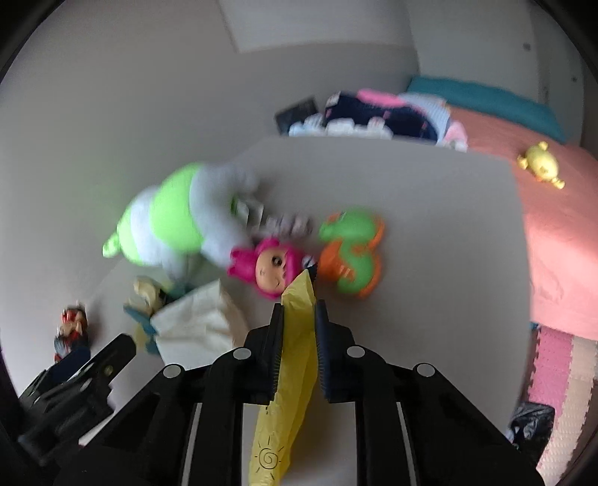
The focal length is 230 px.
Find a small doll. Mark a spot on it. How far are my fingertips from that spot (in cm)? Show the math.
Where the fingertips would meet: at (300, 315), depth ≈ 12.9 cm
Small doll: at (273, 265), depth ≈ 15.5 cm
Ahead = object depth - fingertip depth = 15.5 - 12.9 = 2.6 cm
Right of the fingertips ≈ -1.9 cm
Down from the fingertips ≈ -2.7 cm
Distance = sqrt(ahead^2 + right^2 + down^2) = sqrt(2.6^2 + (-1.9)^2 + (-2.7)^2) = 4.2 cm
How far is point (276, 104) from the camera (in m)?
0.47
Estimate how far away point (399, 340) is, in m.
0.13
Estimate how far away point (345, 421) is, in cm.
10.5
